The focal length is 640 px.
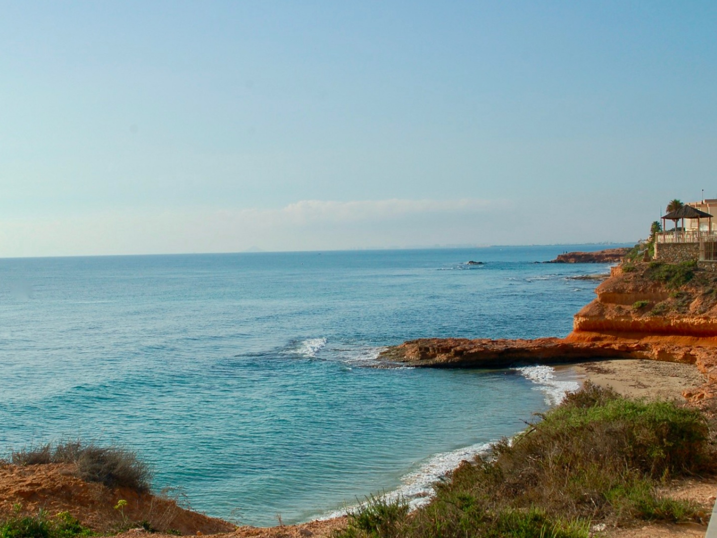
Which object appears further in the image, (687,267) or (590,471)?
(687,267)

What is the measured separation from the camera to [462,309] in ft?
196

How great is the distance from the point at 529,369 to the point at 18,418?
22.9 meters

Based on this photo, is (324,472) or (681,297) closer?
(324,472)

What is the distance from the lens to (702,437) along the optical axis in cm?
1032

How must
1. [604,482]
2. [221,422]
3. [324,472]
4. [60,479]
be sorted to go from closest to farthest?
[604,482]
[60,479]
[324,472]
[221,422]

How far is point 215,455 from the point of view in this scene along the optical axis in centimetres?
1883

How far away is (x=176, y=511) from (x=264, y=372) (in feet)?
66.8

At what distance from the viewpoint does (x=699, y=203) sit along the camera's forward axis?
57.8 metres

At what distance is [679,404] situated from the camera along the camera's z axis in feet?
51.0

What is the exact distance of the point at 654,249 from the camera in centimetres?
4226

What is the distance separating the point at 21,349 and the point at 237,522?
30.6 meters

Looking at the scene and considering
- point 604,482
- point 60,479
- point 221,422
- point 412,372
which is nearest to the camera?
point 604,482

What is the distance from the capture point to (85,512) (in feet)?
34.1

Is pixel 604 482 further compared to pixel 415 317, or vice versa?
pixel 415 317

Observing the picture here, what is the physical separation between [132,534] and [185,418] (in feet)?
46.9

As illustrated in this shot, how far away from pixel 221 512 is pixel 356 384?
14.8 m

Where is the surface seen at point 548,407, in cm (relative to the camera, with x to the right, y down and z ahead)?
(685, 500, 2360)

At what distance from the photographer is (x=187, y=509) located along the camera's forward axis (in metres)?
13.5

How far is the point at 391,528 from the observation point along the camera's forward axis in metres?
6.85

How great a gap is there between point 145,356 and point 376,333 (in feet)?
54.5

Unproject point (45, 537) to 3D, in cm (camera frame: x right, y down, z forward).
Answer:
(-444, 382, 879)

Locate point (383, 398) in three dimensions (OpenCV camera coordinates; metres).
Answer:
(1.00, 5.30, 26.22)
